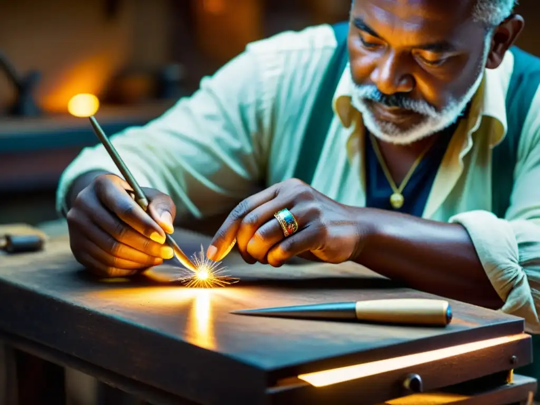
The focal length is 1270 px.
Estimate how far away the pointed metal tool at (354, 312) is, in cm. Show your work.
Edges: (231, 312), (451, 312)
Actual size parallel to the image plane ~ 20.9 cm
Apparent size = 451 - 231 = 220 px
Depth = focal length * actual size / apparent size = 1270 * 20.9 / 220 = 120.7 cm
